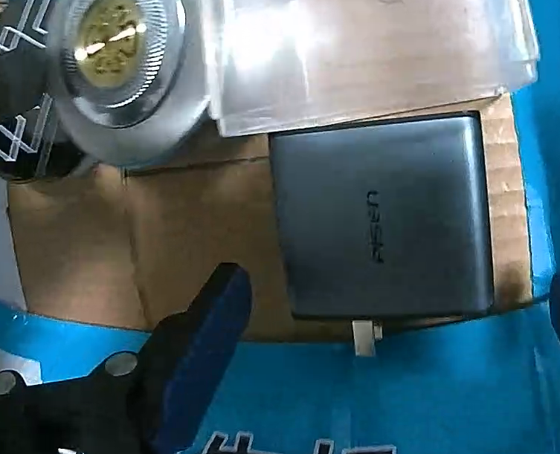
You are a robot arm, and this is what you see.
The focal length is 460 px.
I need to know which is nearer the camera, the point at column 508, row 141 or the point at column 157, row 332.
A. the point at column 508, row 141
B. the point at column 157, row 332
B
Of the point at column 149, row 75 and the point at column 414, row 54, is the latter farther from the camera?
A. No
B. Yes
B
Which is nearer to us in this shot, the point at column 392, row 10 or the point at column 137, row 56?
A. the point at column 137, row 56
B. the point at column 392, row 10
A
